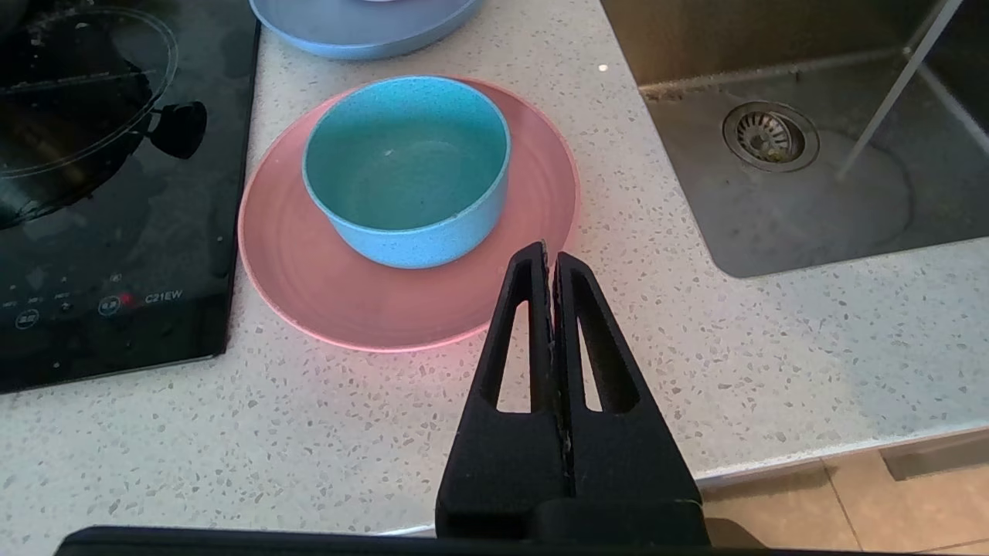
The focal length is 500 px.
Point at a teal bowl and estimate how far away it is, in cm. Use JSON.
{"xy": [406, 155], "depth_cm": 27.3}
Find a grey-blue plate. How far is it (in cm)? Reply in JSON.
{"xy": [344, 29], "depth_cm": 34.4}
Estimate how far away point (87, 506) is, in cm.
21.1
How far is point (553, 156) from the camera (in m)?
0.271
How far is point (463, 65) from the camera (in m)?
0.332
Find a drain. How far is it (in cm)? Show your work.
Position in the image: (770, 136)
Opposite edges: (724, 137), (817, 137)
Size in the image = 817 - 724 = 93 px
Real size: about 10.3 cm
Distance = focal length * real size / size in the image = 500 * 10.3 / 93 = 55.4 cm
